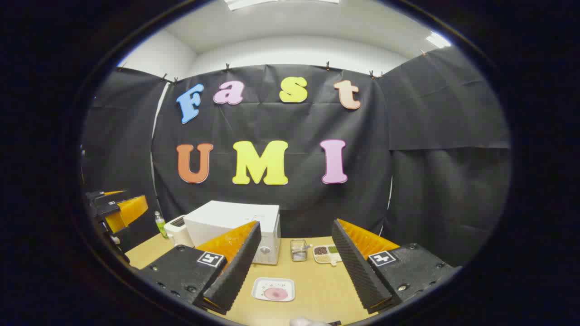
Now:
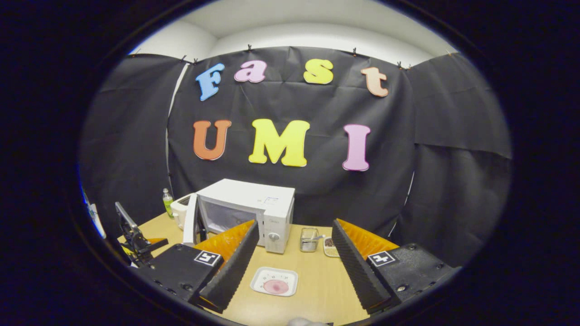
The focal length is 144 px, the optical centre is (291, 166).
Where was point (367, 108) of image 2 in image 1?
[341, 122]
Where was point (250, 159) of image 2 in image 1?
[234, 181]
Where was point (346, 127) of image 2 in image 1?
[322, 143]
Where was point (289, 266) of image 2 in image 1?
[284, 274]
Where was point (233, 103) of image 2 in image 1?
[213, 125]
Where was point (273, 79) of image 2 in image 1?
[250, 100]
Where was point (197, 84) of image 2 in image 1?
[178, 106]
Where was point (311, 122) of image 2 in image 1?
[289, 141]
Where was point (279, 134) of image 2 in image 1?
[259, 155]
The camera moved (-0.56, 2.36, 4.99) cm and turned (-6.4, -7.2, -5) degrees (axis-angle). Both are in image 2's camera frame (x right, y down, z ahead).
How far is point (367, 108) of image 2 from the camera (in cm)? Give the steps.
Match in image 1: (341, 122)
Lens distortion: too large to triangulate
Depth: about 75.3 cm
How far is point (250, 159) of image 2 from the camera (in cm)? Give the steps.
Match in image 1: (234, 181)
Lens distortion: small
Without the rotation = (234, 181) rotated by (6.4, 7.2, 5) degrees = (254, 161)
Parallax in x = 254 - 250 = 4 px, too small to triangulate
Depth: about 88.5 cm
